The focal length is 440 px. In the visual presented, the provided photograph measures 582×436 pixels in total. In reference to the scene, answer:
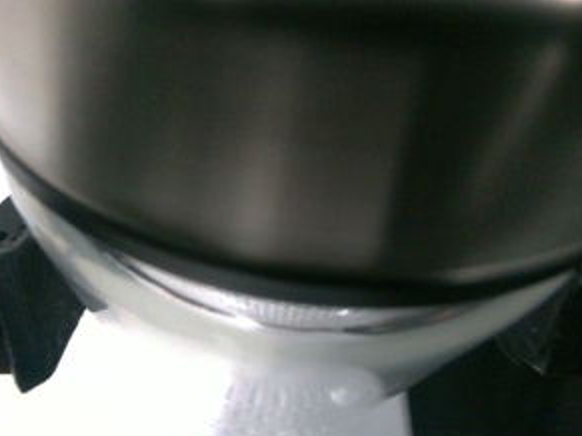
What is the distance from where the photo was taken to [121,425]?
0.584 feet

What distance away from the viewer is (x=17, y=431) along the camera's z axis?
0.167m

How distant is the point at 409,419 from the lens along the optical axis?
214mm

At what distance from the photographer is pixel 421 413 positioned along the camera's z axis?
0.734ft
